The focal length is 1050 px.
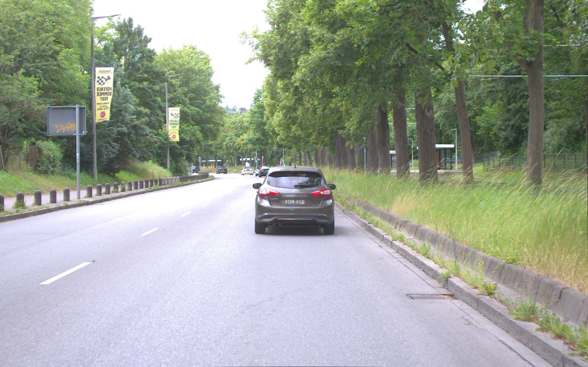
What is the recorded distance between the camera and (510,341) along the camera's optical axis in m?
9.24

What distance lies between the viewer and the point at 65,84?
62.0 m

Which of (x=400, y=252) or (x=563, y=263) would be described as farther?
(x=400, y=252)

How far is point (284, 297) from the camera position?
482 inches

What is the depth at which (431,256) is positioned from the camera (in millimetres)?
16298

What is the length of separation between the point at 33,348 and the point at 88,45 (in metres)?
65.3

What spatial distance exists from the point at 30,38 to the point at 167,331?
53.4 meters

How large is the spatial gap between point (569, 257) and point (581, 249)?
10.0 inches

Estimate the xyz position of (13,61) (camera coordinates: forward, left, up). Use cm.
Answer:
(5269, 1398, 593)

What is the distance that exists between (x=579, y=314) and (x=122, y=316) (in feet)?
14.5

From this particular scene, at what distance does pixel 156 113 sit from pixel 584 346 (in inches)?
2811

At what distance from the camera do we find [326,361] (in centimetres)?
815

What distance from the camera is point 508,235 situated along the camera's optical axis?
48.6ft

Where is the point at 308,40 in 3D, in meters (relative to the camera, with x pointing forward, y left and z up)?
(33.36, -0.53, 4.41)

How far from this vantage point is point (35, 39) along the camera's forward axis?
62176mm

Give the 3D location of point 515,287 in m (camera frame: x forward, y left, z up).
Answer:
(11.66, -2.49, -1.19)

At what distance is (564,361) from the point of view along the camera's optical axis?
25.6 feet

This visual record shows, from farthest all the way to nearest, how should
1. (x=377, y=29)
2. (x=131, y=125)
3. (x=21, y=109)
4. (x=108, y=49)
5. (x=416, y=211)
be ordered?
(x=108, y=49), (x=131, y=125), (x=21, y=109), (x=377, y=29), (x=416, y=211)

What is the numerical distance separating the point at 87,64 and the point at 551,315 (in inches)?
2379

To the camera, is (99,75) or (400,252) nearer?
(400,252)

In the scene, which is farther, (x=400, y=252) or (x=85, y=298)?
(x=400, y=252)

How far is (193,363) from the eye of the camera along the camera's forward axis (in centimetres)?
804

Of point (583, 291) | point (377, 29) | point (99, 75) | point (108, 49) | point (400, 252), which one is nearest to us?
point (583, 291)
